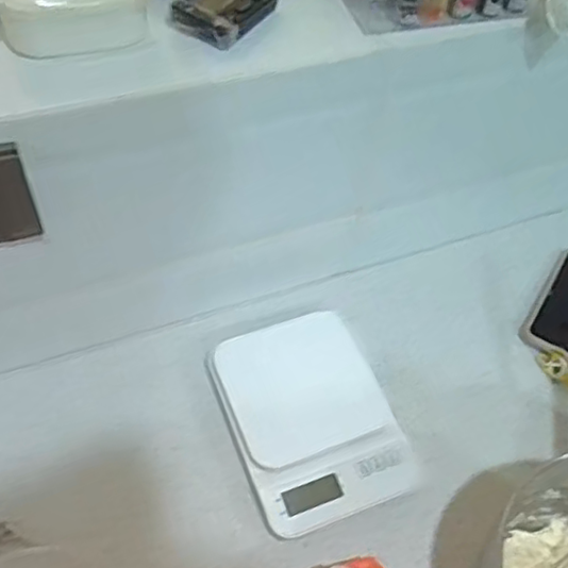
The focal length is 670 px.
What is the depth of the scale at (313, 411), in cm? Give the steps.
Opposite edges: (274, 324), (351, 515)
True size ~ 19.6 cm
Apparent size = sqrt((351 - 274)**2 + (515 - 324)**2) = 206 px
Depth = focal length * true size / apparent size = 670 * 19.6 / 206 = 63.7 cm
